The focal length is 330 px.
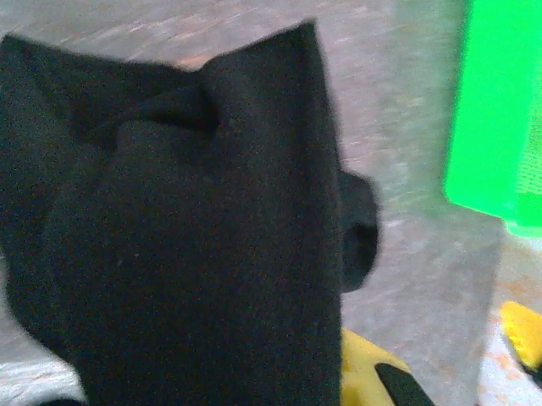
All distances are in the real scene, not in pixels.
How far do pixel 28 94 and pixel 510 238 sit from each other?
74.8cm

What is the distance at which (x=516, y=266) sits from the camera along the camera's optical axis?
616mm

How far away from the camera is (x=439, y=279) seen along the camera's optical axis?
49.5 centimetres

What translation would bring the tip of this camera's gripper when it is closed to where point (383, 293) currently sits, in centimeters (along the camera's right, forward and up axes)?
(14.5, 32.3, -7.8)

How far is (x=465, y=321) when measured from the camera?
566 millimetres

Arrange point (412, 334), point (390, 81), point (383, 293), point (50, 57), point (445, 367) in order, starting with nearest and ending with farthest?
point (50, 57) < point (390, 81) < point (383, 293) < point (412, 334) < point (445, 367)

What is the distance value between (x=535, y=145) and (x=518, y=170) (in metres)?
0.298

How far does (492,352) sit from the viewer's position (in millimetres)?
645

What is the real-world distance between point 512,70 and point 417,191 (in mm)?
180

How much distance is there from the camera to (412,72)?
403mm

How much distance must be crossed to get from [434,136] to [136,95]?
1.281ft

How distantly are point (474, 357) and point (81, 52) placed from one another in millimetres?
739

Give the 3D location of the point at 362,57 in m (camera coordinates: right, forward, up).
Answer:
(0.100, 0.350, 0.154)

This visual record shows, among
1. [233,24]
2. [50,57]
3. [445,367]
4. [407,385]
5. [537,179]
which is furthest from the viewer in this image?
[537,179]

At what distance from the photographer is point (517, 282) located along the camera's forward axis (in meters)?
0.614

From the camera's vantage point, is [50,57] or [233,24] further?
[233,24]

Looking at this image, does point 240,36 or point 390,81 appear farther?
point 390,81

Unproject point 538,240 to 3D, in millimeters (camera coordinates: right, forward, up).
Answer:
(490, 596, -67)

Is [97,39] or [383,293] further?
[383,293]

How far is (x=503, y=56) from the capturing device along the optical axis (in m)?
0.412

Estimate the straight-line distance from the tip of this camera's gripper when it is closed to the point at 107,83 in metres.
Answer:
0.187

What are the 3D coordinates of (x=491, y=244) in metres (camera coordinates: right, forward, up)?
(0.403, 0.592, -0.074)

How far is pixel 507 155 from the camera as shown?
1.298 feet

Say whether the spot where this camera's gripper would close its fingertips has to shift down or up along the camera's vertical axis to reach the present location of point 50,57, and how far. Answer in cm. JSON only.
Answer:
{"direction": "up", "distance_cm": 12.2}

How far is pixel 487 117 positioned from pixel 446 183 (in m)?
0.098

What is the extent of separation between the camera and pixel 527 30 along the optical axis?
1.273 feet

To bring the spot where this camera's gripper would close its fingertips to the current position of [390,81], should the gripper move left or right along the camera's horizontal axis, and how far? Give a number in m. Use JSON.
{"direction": "right", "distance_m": 0.141}
